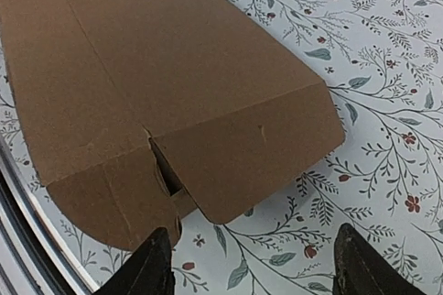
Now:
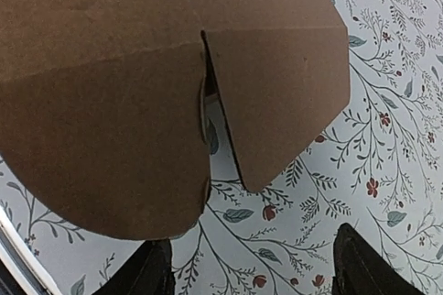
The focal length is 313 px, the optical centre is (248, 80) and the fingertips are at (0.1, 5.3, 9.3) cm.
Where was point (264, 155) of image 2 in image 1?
[225, 199]
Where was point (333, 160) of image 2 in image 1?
[362, 192]
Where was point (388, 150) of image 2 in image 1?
[421, 165]
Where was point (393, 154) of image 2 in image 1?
[427, 166]
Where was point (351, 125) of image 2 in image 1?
[374, 156]
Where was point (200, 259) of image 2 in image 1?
out of view
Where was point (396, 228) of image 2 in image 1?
out of view
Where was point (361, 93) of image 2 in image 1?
[376, 125]
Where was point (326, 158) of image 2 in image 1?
[354, 192]
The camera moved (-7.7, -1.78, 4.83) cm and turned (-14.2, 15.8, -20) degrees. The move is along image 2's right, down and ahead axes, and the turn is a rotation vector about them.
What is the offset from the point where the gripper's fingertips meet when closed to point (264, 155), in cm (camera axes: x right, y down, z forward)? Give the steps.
Match in image 1: (225, 199)
Lens distortion: small
Corrected for the turn = (225, 199) rotated by (14.2, -15.8, 20) degrees = (112, 93)
Shift in x = 112 - 264 = -152 px
Pixels from centre = 112 - 248 = -136 px
Depth = (focal length × move right - pixels from centre × move ahead) / shift = (313 × (-7.7) - (-136) × 4.83) / (-152) = (-2410.1 - (-656.88)) / (-152) = -1753.22 / (-152) = 11.5 cm
Right of the camera = (x - centre x) × depth / focal length = (264 - 248) × 11.5 / 313 = 0.6 cm
Down from the camera = (y - centre y) × depth / focal length = (155 - 80) × 11.5 / 313 = 2.8 cm
From the fingertips = (right, down, depth) - fingertips = (0.6, 2.8, 11.5) - (0.1, 5.3, 9.3) = (0.5, -2.5, 2.2) cm
If I closed now, would that point be between the fingertips? no
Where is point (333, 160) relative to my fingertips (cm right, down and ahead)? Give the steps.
Match in image 1: (362, 192)
Lens distortion: large, but it has little effect on this depth
Corrected for the turn = (362, 192) rotated by (14.2, -15.8, 20) degrees = (241, 122)
Shift in x = 241 - 333 = -92 px
Pixels from centre = 241 - 248 = -7 px
Depth = (focal length × move right - pixels from centre × move ahead) / shift = (313 × (-7.7) - (-7) × 4.83) / (-92) = (-2410.1 - (-33.81)) / (-92) = -2376.29 / (-92) = 25.8 cm
Right of the camera ≈ 7.4 cm
Down from the camera ≈ 6.9 cm
From the fingertips = (right, down, depth) - fingertips = (7.4, 6.9, 25.8) - (0.1, 5.3, 9.3) = (7.3, 1.6, 16.5) cm
If I closed now, would that point be between the fingertips? no
